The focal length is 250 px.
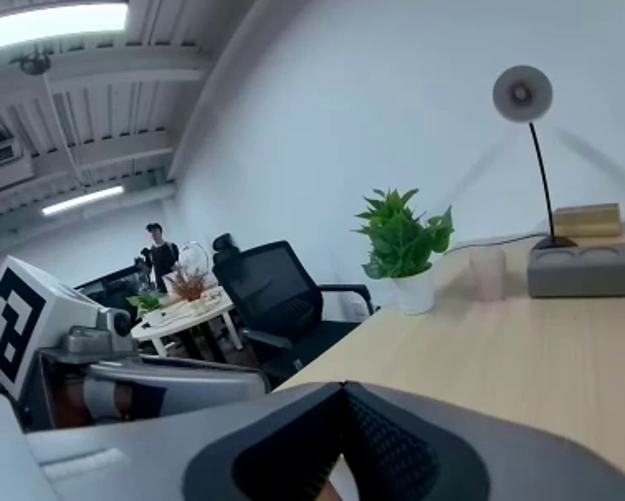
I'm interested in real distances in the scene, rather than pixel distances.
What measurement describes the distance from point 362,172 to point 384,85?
423 millimetres

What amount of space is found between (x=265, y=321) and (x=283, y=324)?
9.4cm

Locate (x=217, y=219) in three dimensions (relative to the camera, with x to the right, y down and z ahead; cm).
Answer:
(-111.5, -37.1, 288.4)

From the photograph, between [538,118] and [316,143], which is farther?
[316,143]

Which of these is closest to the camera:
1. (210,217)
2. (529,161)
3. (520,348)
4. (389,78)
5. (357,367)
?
(520,348)

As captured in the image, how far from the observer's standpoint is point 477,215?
84.8cm

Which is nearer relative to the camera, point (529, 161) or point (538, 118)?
point (538, 118)

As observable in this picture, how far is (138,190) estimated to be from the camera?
407.7 cm

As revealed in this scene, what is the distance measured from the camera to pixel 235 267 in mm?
1160

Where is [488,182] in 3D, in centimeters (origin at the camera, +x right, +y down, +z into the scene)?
(64.7, -26.3, 78.3)

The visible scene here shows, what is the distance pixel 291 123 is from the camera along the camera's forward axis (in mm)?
1484

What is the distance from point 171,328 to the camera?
3.686ft

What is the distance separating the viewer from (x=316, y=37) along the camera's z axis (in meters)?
1.139

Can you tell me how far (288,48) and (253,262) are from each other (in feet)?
4.215

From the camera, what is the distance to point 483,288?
1.389 feet

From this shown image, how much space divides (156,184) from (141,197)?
46.7 centimetres

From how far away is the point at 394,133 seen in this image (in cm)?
101.5

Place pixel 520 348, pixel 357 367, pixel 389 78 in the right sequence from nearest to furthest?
pixel 520 348, pixel 357 367, pixel 389 78

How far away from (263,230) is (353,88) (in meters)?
1.346

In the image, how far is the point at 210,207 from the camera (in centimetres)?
295.7

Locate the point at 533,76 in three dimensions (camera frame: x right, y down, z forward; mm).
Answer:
(444, -376, 345)

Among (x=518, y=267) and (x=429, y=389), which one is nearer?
(x=429, y=389)

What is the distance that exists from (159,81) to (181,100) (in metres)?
0.425
